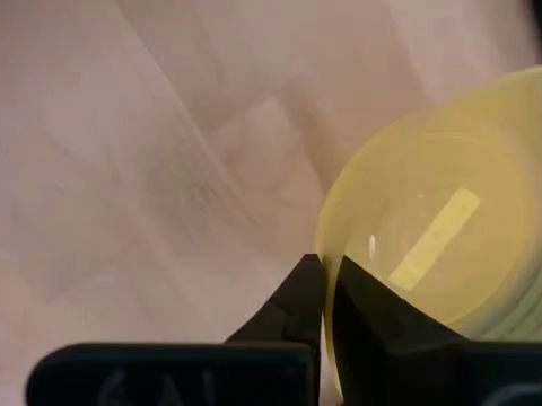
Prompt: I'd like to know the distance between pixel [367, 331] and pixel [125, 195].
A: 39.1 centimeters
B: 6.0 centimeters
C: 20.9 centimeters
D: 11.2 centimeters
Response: D

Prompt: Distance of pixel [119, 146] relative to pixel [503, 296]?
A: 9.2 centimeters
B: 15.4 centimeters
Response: B

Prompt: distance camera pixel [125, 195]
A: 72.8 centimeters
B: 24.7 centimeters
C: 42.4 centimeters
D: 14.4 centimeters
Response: D

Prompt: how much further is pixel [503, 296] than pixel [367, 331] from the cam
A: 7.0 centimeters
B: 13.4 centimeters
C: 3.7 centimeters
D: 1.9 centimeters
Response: A

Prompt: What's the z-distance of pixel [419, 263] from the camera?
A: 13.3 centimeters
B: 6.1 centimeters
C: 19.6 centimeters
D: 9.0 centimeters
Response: A

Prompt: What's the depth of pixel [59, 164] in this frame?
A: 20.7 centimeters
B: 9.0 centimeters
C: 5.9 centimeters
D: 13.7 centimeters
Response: D

